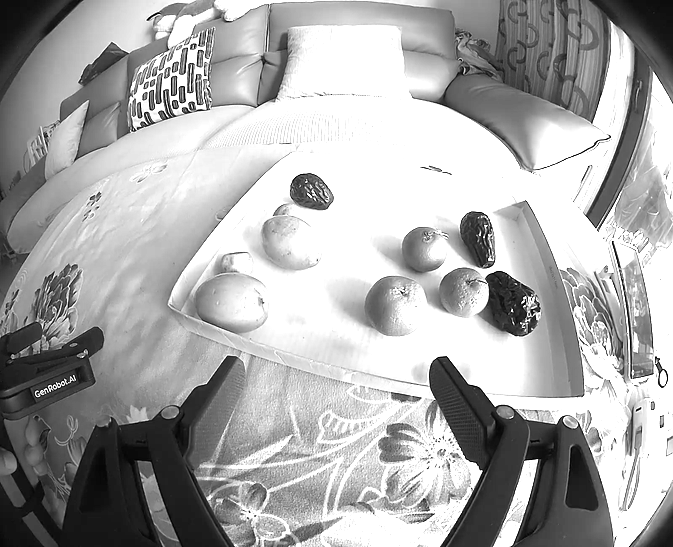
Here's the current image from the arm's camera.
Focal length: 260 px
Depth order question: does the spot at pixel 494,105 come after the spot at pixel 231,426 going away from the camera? yep
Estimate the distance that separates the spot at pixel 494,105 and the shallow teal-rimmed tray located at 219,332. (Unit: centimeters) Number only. 83.2
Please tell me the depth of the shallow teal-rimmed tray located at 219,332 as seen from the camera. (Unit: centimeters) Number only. 14.0
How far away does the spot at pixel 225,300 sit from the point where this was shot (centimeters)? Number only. 14.4
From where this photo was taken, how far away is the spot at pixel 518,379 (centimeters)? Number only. 14.1
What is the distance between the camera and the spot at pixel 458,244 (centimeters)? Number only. 22.0
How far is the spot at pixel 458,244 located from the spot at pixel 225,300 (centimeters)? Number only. 20.2
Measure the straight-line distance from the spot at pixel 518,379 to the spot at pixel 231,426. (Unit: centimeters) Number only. 19.4
